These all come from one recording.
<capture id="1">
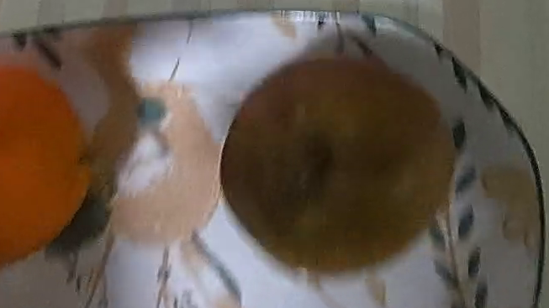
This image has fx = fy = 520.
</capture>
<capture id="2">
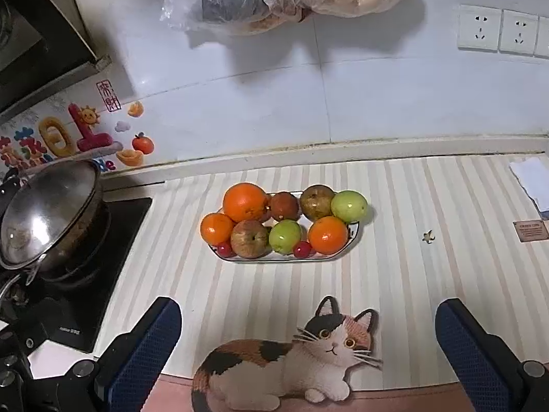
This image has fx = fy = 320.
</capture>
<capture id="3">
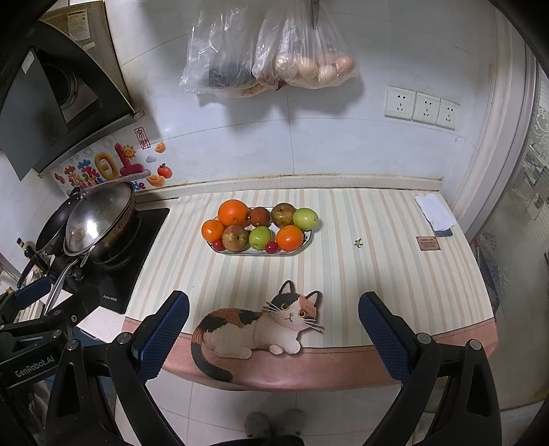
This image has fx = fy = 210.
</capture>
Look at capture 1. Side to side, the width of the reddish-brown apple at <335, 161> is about 59 millimetres.
